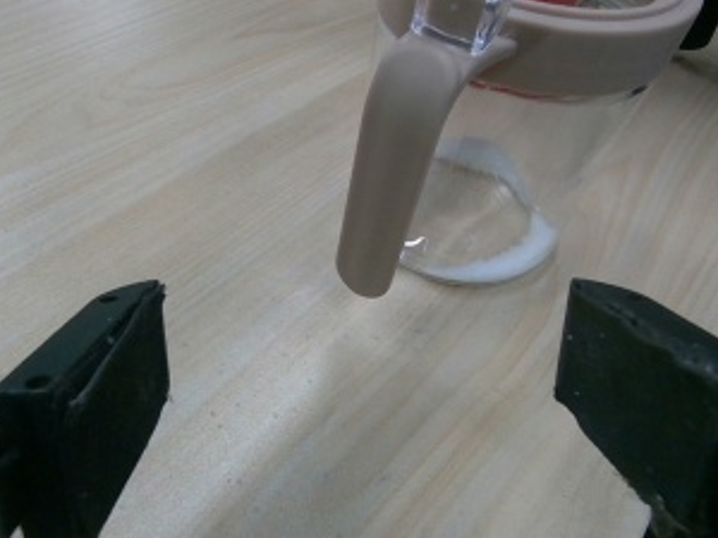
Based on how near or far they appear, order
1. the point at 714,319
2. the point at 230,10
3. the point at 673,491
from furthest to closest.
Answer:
the point at 230,10
the point at 714,319
the point at 673,491

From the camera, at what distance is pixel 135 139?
0.215m

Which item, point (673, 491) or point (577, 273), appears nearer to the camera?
point (673, 491)

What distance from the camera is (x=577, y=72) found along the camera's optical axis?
0.391 ft

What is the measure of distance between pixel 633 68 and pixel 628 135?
6.28 inches

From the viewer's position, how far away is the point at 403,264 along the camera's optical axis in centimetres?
18.6

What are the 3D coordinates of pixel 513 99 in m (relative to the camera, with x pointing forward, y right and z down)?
(0.128, 0.037, -0.041)

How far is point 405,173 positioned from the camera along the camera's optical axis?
0.119 m

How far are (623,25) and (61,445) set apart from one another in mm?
131

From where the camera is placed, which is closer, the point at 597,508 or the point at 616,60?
the point at 616,60

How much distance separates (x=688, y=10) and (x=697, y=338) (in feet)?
0.287

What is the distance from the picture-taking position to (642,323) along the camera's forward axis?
7.8cm

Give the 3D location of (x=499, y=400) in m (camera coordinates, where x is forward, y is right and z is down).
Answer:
(0.160, 0.042, 0.040)

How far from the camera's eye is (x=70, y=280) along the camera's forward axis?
16.6 cm

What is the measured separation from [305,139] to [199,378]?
0.121m

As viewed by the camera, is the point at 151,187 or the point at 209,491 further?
the point at 151,187

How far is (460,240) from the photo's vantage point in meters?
0.177

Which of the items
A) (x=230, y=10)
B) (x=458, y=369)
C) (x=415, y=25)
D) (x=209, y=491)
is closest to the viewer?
(x=415, y=25)

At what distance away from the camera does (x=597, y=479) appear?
148 mm

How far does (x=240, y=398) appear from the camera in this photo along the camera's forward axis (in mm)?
149

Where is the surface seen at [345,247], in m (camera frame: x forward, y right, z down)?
(0.141, -0.004, -0.006)

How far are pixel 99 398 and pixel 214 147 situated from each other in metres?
0.167

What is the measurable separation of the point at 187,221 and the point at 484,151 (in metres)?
0.108
